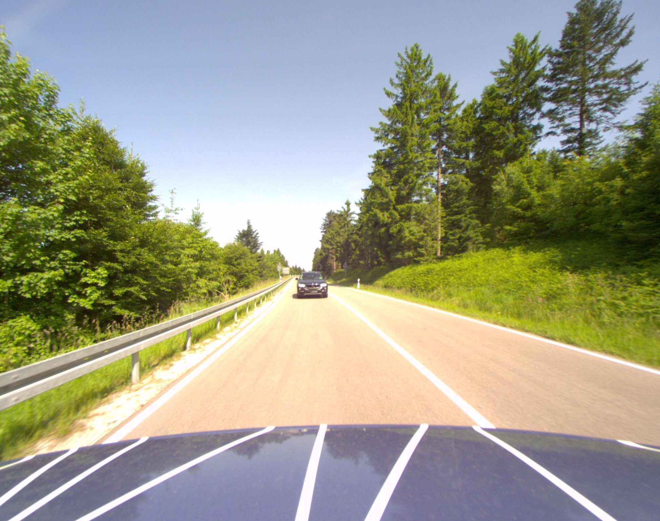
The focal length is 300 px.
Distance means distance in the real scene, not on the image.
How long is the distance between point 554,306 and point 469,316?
8.84ft

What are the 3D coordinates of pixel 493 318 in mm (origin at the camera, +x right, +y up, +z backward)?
(5880, -2094, -10739)

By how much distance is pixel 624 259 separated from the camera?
454 inches

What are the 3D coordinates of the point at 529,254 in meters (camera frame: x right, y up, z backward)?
(13.27, 0.36, -20.21)

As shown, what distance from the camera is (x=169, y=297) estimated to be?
14.4m

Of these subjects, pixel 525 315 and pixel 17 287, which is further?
pixel 525 315

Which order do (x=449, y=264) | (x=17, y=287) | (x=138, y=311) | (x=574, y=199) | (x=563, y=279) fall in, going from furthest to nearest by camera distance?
(x=574, y=199) > (x=449, y=264) > (x=138, y=311) > (x=563, y=279) > (x=17, y=287)

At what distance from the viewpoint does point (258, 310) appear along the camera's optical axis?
1392 centimetres

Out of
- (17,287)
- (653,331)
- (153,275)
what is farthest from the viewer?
(153,275)

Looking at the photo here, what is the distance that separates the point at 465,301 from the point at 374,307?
4.48 meters

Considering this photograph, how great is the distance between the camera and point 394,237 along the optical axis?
32.9 meters

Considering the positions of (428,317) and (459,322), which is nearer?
(459,322)

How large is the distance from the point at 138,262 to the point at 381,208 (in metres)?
24.1

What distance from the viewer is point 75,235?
37.2 ft

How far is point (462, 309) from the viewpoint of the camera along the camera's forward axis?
13167 mm

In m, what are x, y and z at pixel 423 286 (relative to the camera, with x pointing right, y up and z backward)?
(6.69, -1.91, -21.46)

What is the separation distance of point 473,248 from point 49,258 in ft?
83.0

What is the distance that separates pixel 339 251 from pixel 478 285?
55.8 m

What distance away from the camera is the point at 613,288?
9732mm

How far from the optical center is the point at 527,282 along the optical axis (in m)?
13.2

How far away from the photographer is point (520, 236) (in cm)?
2315

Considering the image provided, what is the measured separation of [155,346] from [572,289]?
463 inches

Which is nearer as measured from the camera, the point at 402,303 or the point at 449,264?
the point at 402,303
